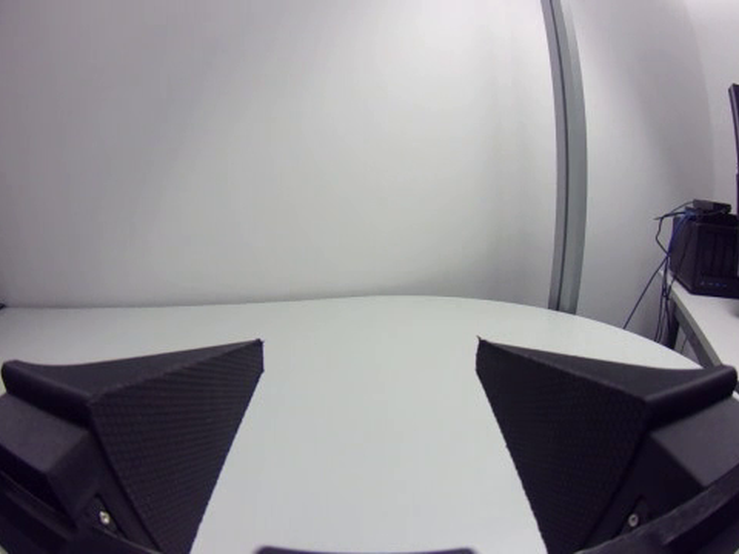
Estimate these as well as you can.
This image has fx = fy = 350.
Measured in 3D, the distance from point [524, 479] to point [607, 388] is 4.5 cm.
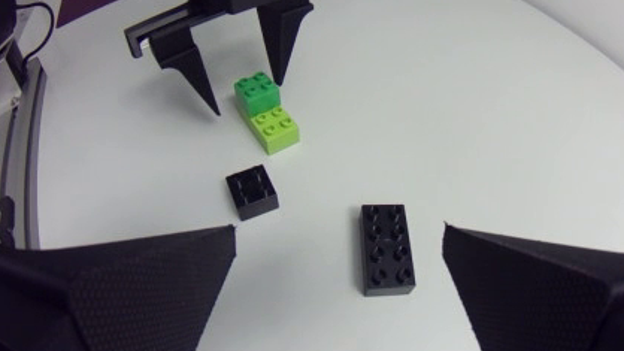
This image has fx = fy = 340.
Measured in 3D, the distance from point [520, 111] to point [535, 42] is 21.2 cm.
